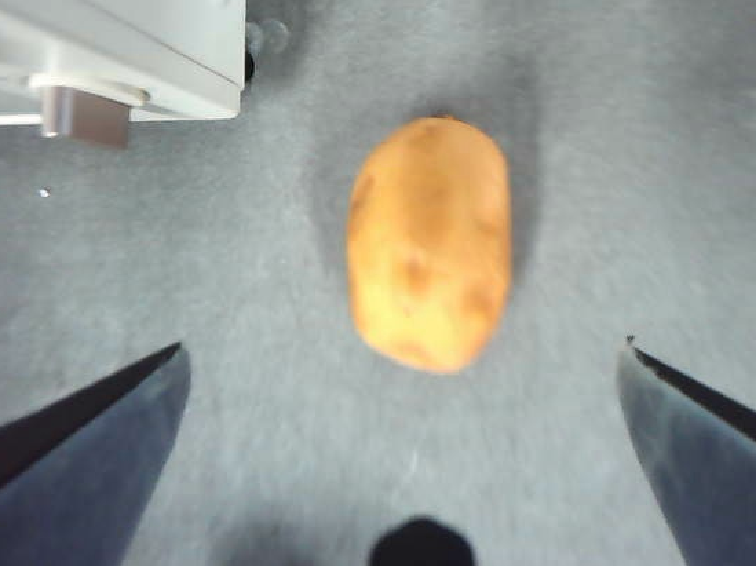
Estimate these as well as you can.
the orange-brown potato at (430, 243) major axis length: 94 millimetres
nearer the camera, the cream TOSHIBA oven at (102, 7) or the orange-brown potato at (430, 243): the cream TOSHIBA oven
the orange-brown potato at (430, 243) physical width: 62 millimetres
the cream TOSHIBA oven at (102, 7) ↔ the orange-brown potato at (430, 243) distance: 121 millimetres
